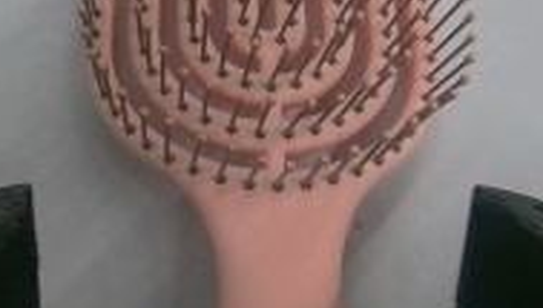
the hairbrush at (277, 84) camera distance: 119 millimetres.
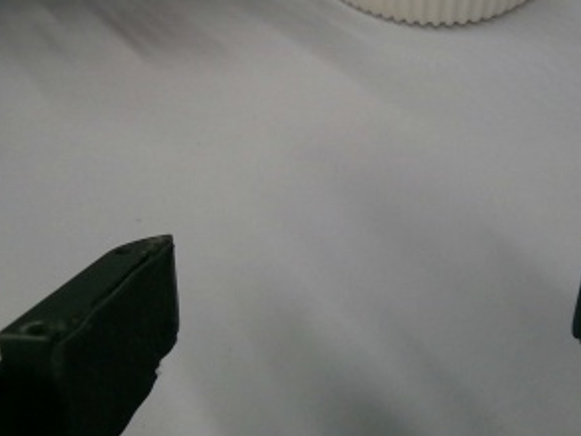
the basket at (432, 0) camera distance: 218 millimetres.
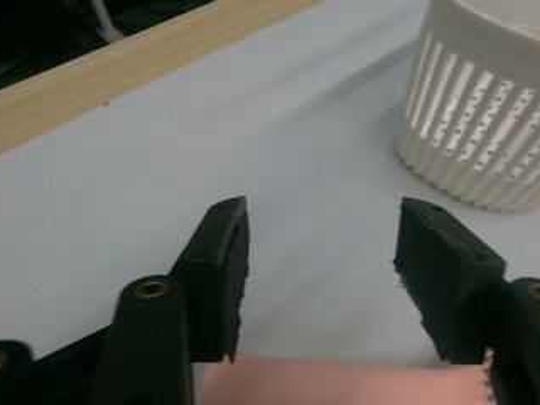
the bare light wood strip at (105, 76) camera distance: 300 millimetres.
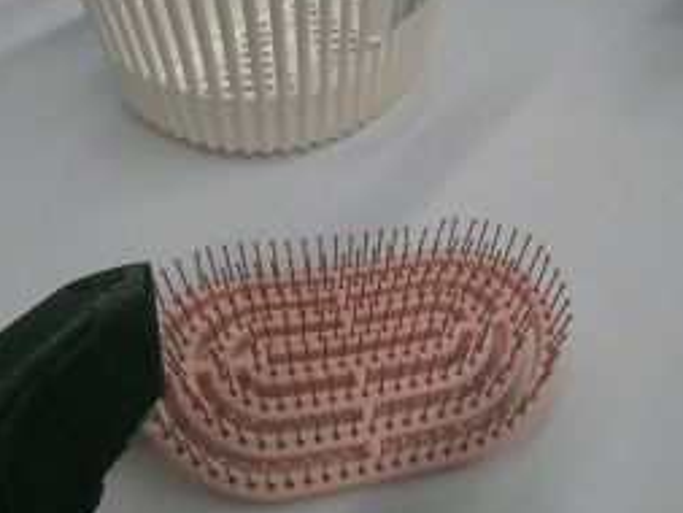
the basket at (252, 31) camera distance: 186 millimetres.
